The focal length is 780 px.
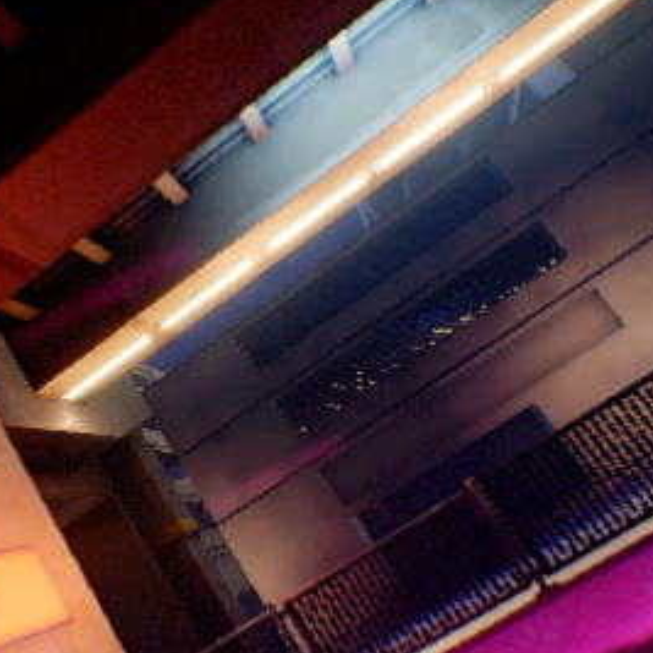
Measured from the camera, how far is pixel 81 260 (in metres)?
14.1

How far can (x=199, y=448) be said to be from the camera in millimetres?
29598

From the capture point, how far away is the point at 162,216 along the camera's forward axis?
14.0 meters

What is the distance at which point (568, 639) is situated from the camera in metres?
7.48

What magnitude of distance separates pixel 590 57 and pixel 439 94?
1843 centimetres

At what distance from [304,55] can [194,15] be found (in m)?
2.14

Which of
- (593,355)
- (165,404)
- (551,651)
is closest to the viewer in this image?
(551,651)

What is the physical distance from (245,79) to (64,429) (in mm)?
7511

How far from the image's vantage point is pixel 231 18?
28.8 ft

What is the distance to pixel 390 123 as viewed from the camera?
44.8 feet

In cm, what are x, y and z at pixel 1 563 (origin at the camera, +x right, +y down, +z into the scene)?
(-392, 285, 868)

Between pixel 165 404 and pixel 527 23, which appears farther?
pixel 165 404

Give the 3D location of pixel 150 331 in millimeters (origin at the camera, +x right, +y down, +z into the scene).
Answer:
(-3441, 123, 14696)

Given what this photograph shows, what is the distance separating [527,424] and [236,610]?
50.4 feet

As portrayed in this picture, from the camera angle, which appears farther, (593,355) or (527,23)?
(593,355)

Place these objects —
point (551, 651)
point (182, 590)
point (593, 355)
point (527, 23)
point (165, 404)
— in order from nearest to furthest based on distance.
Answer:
point (551, 651)
point (527, 23)
point (182, 590)
point (593, 355)
point (165, 404)

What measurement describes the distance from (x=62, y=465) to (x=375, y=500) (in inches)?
585

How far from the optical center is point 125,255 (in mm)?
14025

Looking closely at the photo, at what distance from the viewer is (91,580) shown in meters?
17.8

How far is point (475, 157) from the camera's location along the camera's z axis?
29962 millimetres

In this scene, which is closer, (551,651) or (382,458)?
(551,651)

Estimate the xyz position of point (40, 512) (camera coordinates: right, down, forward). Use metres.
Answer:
(-4.11, 2.66, 10.49)

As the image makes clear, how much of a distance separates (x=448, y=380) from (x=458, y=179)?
734 centimetres
